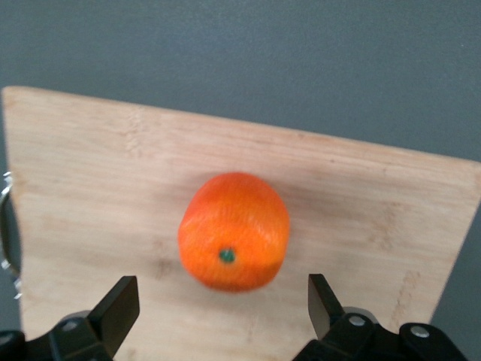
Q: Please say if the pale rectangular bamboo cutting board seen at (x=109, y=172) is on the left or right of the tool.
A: Left.
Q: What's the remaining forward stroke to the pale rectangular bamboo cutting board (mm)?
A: ~47 mm.
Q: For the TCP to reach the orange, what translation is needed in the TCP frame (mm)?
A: Right by 6 mm, up by 41 mm, back by 7 mm.
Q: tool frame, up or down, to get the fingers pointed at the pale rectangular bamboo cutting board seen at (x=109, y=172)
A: Up.
